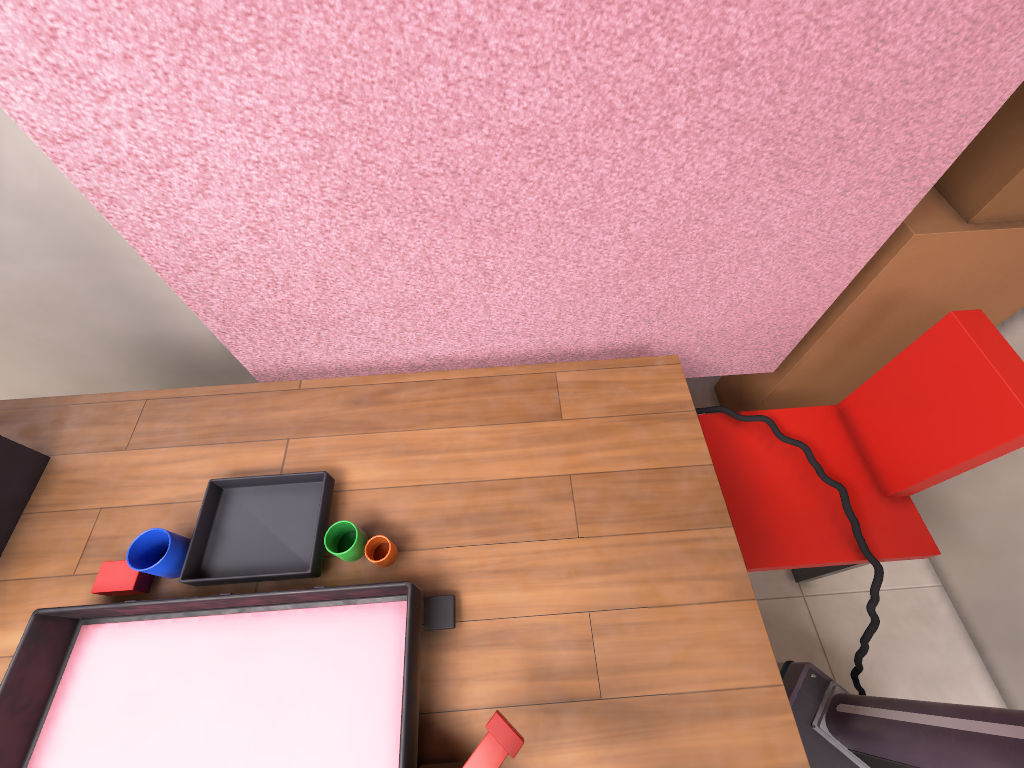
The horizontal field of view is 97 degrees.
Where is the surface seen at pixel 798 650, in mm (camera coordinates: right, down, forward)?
(856, 796, 1345)

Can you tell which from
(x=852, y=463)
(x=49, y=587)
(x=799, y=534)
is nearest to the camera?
(x=49, y=587)

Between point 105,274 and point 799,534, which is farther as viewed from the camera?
point 105,274

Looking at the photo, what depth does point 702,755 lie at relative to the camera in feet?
2.131

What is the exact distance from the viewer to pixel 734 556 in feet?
2.596

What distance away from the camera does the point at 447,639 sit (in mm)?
733

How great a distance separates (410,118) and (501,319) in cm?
47.5

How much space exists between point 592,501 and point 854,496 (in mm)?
683

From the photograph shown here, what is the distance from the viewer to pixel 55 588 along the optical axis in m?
0.787

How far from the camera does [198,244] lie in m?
0.814

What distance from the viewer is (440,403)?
967 mm

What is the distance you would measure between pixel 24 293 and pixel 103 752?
1.342 m

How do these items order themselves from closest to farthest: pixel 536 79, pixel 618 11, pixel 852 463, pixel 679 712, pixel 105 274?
pixel 618 11
pixel 536 79
pixel 679 712
pixel 852 463
pixel 105 274

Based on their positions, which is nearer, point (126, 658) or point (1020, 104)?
point (126, 658)

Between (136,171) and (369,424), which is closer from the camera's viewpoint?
(136,171)

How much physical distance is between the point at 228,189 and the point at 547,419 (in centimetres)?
69.3

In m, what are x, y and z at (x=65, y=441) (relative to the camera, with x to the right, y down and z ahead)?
(-0.930, 0.120, 0.938)

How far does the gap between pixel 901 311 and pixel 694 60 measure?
0.922m

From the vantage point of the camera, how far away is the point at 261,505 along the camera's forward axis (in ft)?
2.795

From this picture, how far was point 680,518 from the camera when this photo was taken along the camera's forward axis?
0.828 meters

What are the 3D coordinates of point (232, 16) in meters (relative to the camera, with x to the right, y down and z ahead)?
(-0.336, -0.441, 0.541)

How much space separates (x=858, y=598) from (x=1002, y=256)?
104.7cm

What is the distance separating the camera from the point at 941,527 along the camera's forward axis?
56.02 inches
